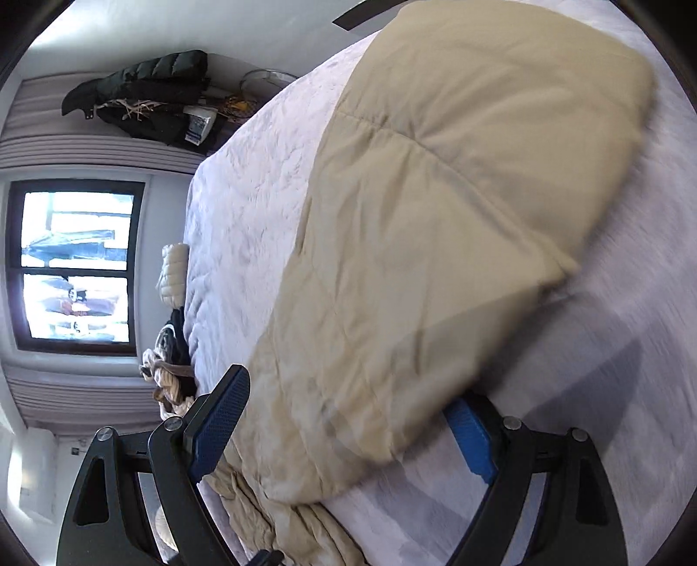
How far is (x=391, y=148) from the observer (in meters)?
0.101

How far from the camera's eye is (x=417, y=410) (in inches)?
3.78

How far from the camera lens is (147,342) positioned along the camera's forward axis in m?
1.537

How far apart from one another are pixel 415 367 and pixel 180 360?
1.019m

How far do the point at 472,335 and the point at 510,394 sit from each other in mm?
32

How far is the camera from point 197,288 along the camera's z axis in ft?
2.231

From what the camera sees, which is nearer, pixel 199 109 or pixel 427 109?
pixel 427 109

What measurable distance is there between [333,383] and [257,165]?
10.01 inches

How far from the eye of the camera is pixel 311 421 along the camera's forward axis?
0.514 feet

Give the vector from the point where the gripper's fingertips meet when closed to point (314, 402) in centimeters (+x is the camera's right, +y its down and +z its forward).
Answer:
(-1.8, 2.6, 2.4)

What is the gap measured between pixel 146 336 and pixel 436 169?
80.55 inches

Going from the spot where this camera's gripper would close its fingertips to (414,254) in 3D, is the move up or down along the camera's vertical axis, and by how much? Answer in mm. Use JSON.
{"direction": "up", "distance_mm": 52}

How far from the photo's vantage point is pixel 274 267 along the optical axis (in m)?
0.228

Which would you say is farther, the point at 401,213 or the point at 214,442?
the point at 401,213

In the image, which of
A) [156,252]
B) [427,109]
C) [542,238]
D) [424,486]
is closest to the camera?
[542,238]

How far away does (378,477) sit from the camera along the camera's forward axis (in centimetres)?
13.5

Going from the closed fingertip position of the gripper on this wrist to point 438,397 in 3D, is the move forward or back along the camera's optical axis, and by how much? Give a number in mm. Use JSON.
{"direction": "back", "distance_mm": 40}

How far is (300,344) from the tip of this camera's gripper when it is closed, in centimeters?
4.7

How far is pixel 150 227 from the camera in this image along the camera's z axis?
4.518 ft

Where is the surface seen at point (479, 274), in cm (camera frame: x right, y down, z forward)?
(4.2, -0.7, 7.4)

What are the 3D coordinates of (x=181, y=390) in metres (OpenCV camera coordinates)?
(-0.607, 0.344, 0.840)

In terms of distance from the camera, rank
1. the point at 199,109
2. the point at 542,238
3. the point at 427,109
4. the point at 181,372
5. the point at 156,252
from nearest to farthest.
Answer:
1. the point at 542,238
2. the point at 427,109
3. the point at 181,372
4. the point at 199,109
5. the point at 156,252

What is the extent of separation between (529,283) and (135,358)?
236.2cm

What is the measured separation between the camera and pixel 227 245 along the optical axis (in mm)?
384

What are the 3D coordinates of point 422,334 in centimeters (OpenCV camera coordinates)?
(2.8, 1.3, 9.2)

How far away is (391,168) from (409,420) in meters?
0.104

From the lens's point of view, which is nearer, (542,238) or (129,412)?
(542,238)
